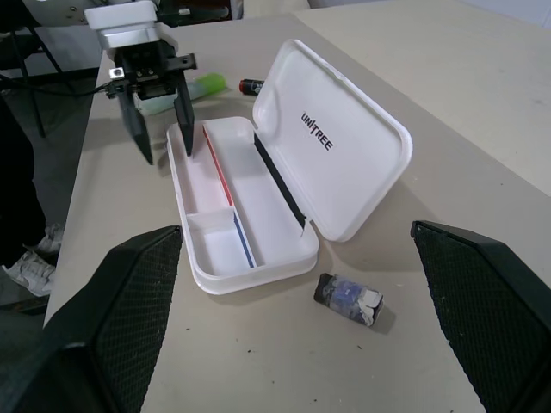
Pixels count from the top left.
Find the depth of the point at x=306, y=53. Report lengths in cm. Roughly is fine. Write numbers in words.
twenty-eight centimetres

I want to know how far the point at x=209, y=363 is from the camera. Report lengths in cm. Roughly is fine. Write numbers in words.
nineteen centimetres

Of the point at x=498, y=116 and the point at x=125, y=227, is the latter farther from the camera? (yes/no)
no

If I drew a straight line from the point at x=80, y=166 to the point at x=306, y=53, how long would it be? Report lengths in cm. Roughly is fine. Write numbers in words.
twenty-four centimetres

